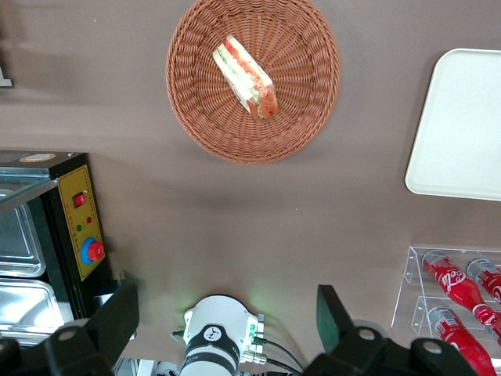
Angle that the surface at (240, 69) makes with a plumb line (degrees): 45
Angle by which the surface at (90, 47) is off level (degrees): 0
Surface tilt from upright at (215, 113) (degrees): 87
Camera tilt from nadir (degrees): 22
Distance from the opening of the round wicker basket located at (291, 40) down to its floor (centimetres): 4.4
